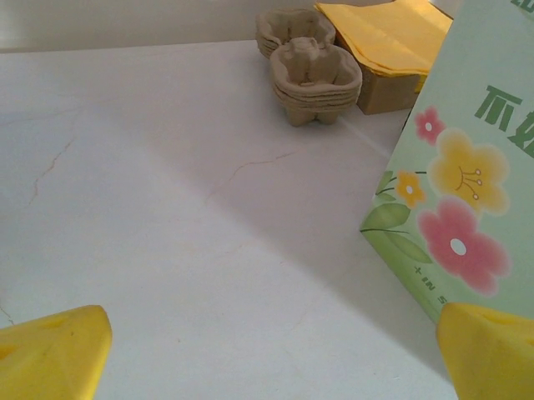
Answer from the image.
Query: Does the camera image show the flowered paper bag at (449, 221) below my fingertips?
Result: no
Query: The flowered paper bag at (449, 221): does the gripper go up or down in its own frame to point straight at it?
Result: down
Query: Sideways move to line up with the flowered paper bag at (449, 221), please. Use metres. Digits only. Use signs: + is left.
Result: -0.119
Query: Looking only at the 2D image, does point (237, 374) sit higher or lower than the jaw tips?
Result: lower
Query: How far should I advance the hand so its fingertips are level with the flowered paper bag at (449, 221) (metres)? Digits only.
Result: 0.122
